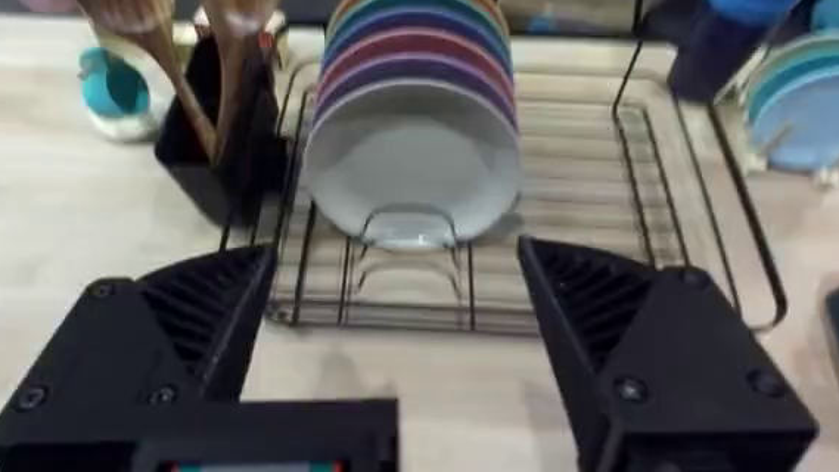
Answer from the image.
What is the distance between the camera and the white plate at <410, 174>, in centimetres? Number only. 45.6
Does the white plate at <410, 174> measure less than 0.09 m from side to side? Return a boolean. False
